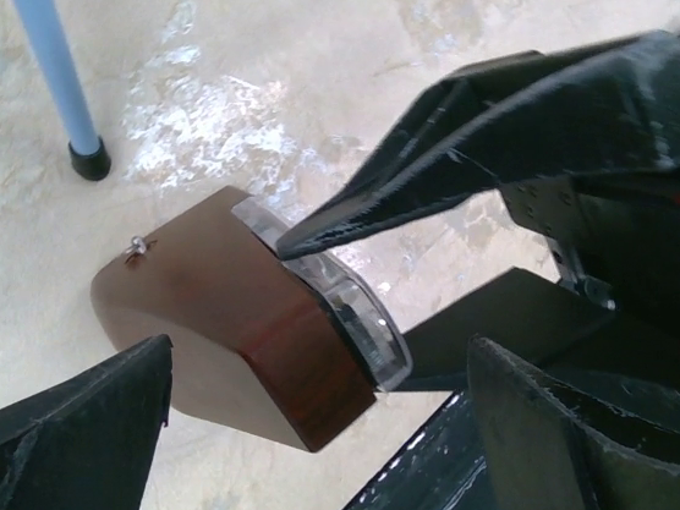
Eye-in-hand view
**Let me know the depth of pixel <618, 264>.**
5.6in

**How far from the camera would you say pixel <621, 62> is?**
3.4in

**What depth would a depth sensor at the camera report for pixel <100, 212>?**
11.8in

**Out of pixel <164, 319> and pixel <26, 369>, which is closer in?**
pixel <164, 319>

